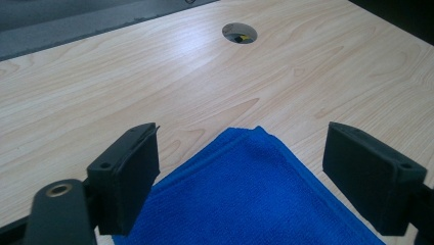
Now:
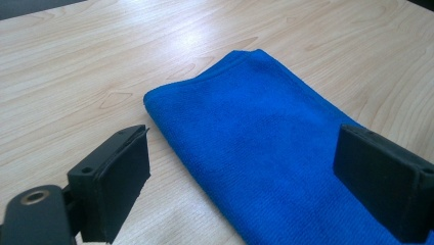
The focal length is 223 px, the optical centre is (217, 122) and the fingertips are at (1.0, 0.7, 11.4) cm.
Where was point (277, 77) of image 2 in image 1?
[280, 167]
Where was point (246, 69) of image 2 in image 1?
[242, 156]
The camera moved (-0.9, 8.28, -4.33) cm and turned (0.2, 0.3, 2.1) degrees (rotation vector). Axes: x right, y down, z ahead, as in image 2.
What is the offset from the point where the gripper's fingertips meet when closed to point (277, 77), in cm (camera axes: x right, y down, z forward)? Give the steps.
In image 1: (280, 167)
Lens distortion: small
Without the rotation = (280, 167) rotated by (-0.2, -0.3, -2.1) degrees = (280, 165)
Shift in y = 165 - 77 = 88 px
Pixels from centre = 165 - 122 = 43 px
Depth = (focal length * move down - pixels from centre * move ahead) / shift = (223 * 8.28 - 43 * (-4.33)) / 88 = (1846.44 - (-186.19)) / 88 = 2032.63 / 88 = 23.1 cm
Right of the camera = (x - centre x) * depth / focal length = (277 - 217) * 23.1 / 223 = 6.2 cm
Down from the camera = (y - centre y) * depth / focal length = (77 - 122) * 23.1 / 223 = -4.7 cm
Offset = (right, down, depth) - fingertips = (6.2, -4.7, 23.1) - (1.0, 0.7, 11.4) = (5.2, -5.4, 11.7) cm
Would the fingertips close on that exact spot? no
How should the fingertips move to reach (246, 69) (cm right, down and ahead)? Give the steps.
In image 1: (242, 156)
Lens distortion: small
Without the rotation = (242, 156) rotated by (-0.2, -0.3, -2.1) degrees = (242, 156)
Shift in y = 156 - 69 = 87 px
Pixels from centre = 156 - 122 = 34 px
Depth = (focal length * move down - pixels from centre * move ahead) / shift = (223 * 8.28 - 34 * (-4.33)) / 87 = (1846.44 - (-147.22)) / 87 = 1993.66 / 87 = 22.9 cm
Right of the camera = (x - centre x) * depth / focal length = (246 - 217) * 22.9 / 223 = 3.0 cm
Down from the camera = (y - centre y) * depth / focal length = (69 - 122) * 22.9 / 223 = -5.4 cm
Offset = (right, down, depth) - fingertips = (3.0, -5.4, 22.9) - (1.0, 0.7, 11.4) = (2.0, -6.1, 11.5) cm
Would the fingertips close on that exact spot? no
